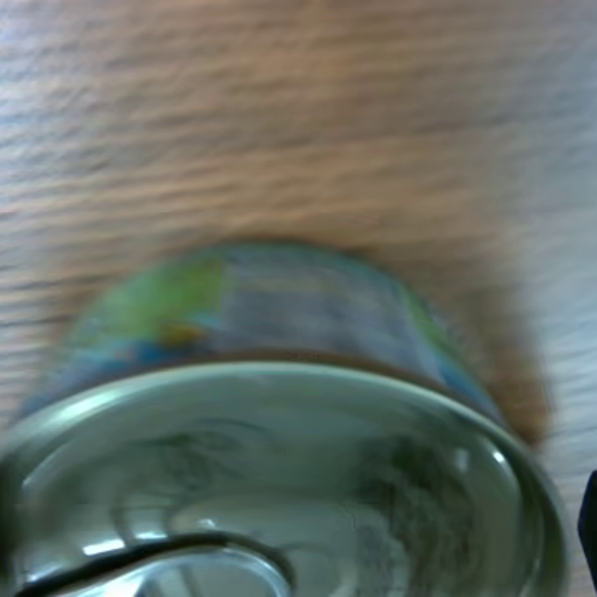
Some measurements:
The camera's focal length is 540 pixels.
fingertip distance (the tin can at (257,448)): 25 mm
